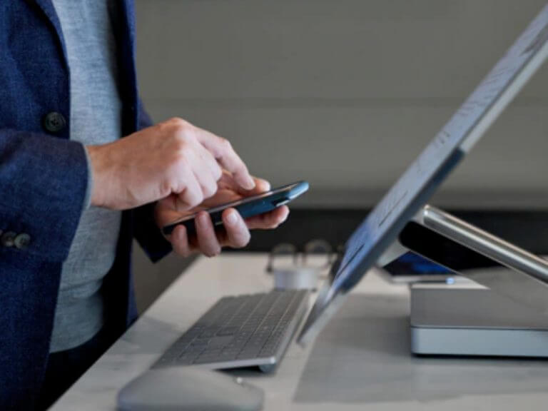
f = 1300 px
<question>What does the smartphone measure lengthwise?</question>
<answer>0.17 m.</answer>
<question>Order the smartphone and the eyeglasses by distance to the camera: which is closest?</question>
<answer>The smartphone.</answer>
